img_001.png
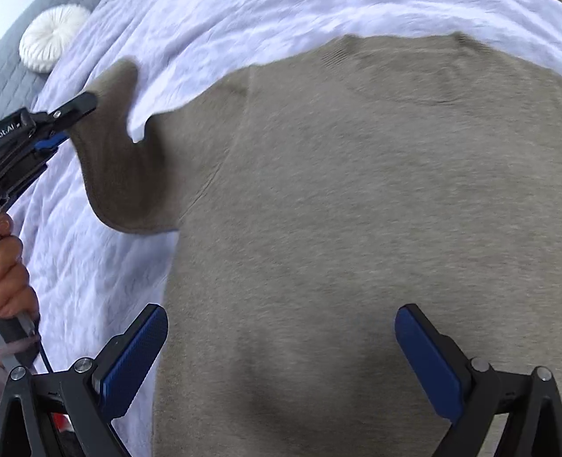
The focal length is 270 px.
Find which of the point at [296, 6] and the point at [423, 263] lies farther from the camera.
The point at [296, 6] sits farther back.

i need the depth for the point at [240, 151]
Depth: 254 millimeters.

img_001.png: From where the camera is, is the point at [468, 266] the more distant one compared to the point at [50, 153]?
no

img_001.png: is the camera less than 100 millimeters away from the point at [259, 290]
no

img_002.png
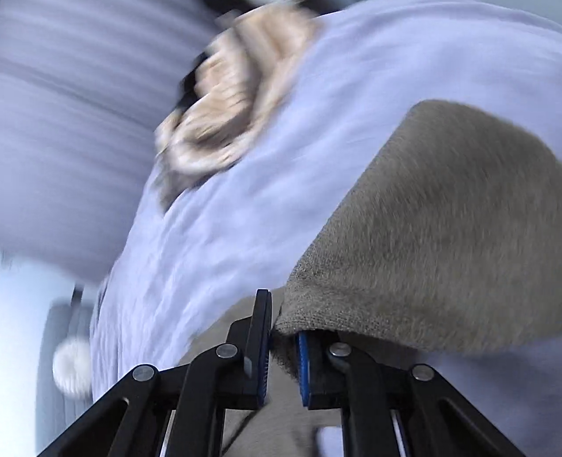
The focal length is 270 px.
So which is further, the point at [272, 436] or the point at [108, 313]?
Farther: the point at [108, 313]

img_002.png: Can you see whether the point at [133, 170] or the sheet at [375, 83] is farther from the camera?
I'd go with the point at [133, 170].

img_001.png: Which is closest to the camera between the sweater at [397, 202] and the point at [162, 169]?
The sweater at [397, 202] is closer.

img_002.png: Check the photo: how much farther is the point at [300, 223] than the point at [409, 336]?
202 millimeters.

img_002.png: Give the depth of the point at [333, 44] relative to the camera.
Roughly 305 millimeters.

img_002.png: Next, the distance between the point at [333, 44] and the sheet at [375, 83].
approx 128 millimeters

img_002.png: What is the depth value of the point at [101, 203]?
Around 1644 millimeters.

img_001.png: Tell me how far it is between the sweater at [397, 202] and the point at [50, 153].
Estimated: 310 millimeters.

